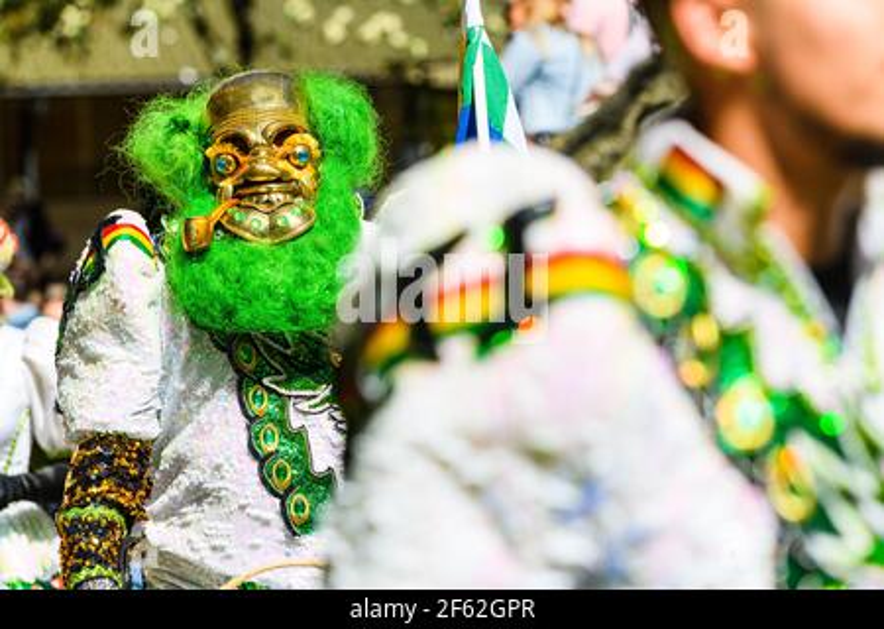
Prompt: How far away does the colorful beaded trim near (103, 506) sit from the point where this was shot?
Response: The colorful beaded trim near (103, 506) sits about 4.68 m away.

Prompt: How far away does the masked man near (215, 339) sit from the point where this was shot?
Response: The masked man near (215, 339) sits about 4.77 m away.

Prompt: How far away does the green curly wig near (246, 264) sit from the point where this was shot?
Response: The green curly wig near (246, 264) sits about 4.74 m away.

Prompt: How far away does the costume sleeve near (109, 396) sit from the point where this was shot?
Response: The costume sleeve near (109, 396) sits about 4.73 m away.

Prompt: How far away does the golden mask near (258, 164) sit from the point where this was shot?
Response: The golden mask near (258, 164) sits about 4.79 m away.

Prompt: What size is the golden mask near (258, 164) along its longest edge?
Response: Probably 0.26 m.

